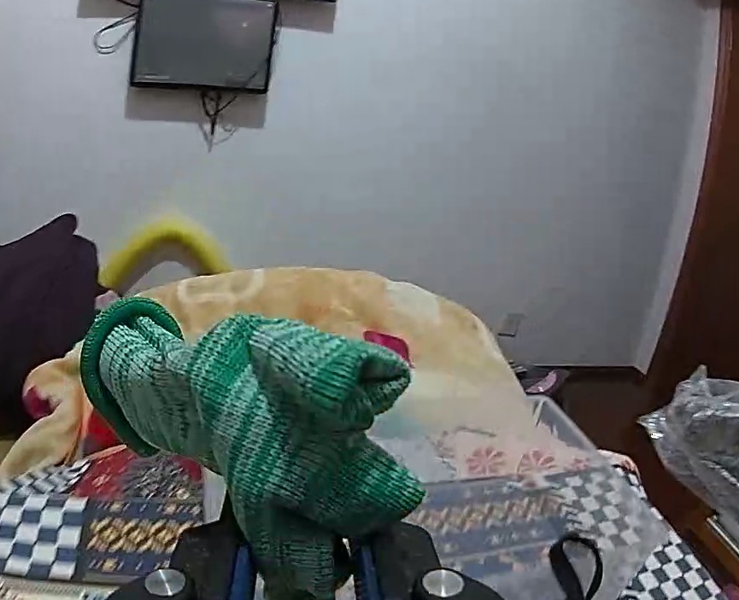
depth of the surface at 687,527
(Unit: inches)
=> around 51.4 in
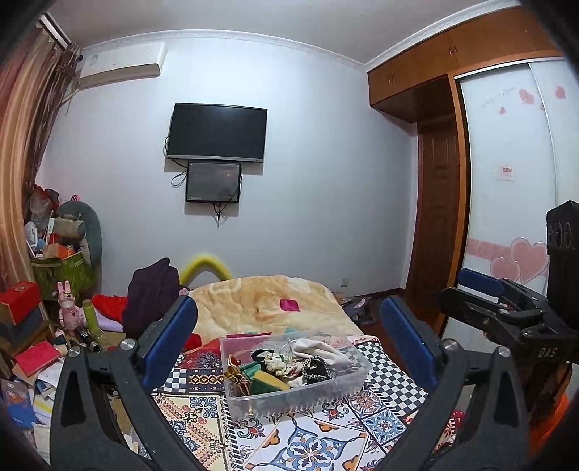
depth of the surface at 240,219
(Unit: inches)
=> around 65.7 in
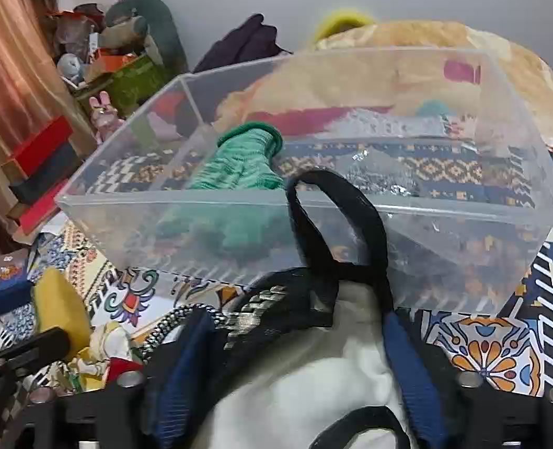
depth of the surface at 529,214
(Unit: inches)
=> around 3.0 in
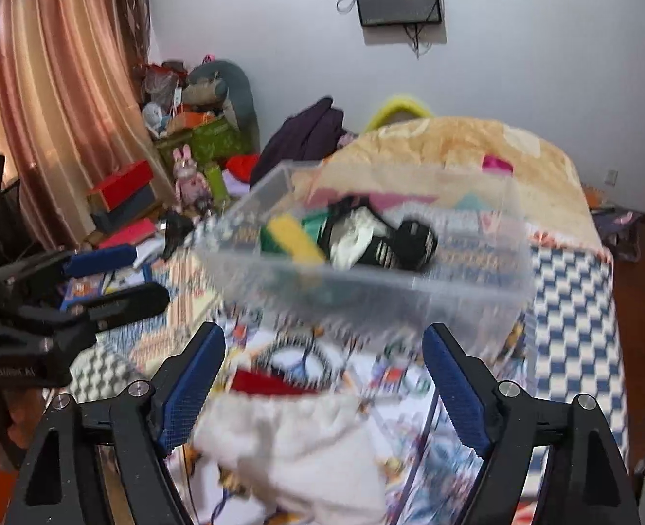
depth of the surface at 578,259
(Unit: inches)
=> around 8.9 in
